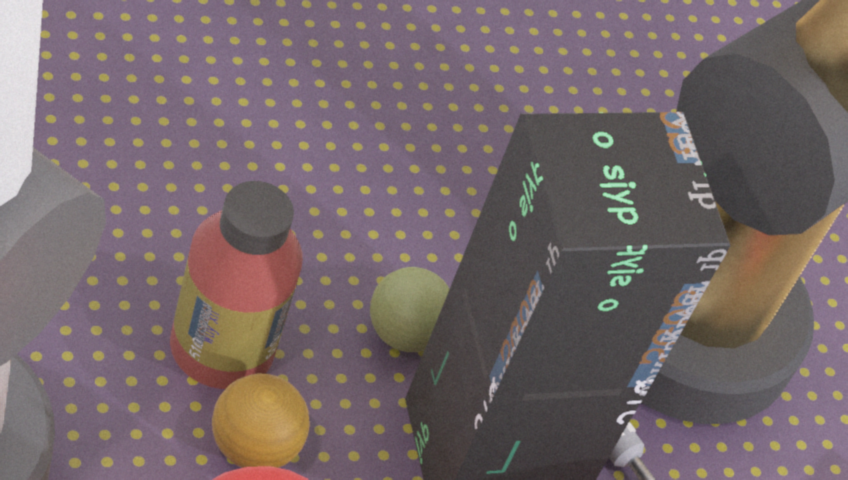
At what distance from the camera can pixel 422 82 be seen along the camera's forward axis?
1071 millimetres

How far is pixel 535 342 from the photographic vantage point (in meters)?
0.800

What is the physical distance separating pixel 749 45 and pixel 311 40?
0.305 m

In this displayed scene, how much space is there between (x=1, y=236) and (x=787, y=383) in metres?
0.437

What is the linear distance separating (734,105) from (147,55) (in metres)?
0.334

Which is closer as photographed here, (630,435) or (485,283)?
(485,283)

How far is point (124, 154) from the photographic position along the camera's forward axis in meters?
0.997

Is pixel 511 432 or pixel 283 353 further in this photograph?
pixel 283 353

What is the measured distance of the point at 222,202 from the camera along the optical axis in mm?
993

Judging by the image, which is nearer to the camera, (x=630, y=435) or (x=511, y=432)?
(x=511, y=432)

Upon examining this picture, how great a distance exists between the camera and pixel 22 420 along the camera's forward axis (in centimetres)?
85.5

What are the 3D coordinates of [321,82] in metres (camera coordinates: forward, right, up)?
(1.055, -0.053, 0.082)

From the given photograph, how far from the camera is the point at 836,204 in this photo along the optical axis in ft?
2.748

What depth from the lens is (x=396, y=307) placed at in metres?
0.937

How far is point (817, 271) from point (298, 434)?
0.316m

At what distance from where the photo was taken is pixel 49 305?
753mm

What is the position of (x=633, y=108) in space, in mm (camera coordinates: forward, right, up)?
(1095, 113, 71)

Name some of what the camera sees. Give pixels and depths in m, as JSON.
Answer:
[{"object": "bottle", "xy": [237, 287], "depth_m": 0.871}]
